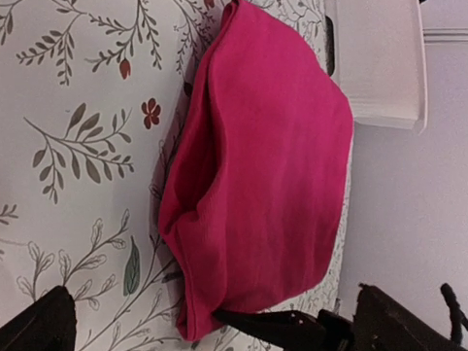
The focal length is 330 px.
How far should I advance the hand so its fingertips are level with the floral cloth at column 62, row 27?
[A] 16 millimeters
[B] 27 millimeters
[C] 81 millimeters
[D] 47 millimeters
[C] 81 millimeters
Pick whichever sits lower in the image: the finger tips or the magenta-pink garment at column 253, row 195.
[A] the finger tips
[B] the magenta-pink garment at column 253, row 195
[A] the finger tips
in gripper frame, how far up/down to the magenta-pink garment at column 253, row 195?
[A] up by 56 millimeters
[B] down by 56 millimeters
[B] down by 56 millimeters
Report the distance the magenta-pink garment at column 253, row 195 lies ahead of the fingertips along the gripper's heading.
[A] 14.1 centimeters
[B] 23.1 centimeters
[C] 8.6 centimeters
[A] 14.1 centimeters
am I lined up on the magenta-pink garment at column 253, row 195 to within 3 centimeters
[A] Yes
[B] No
[B] No
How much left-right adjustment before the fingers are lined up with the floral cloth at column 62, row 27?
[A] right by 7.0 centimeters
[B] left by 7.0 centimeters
[B] left by 7.0 centimeters
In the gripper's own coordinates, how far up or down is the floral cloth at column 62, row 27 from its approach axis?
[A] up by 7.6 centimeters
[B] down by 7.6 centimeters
[A] up by 7.6 centimeters
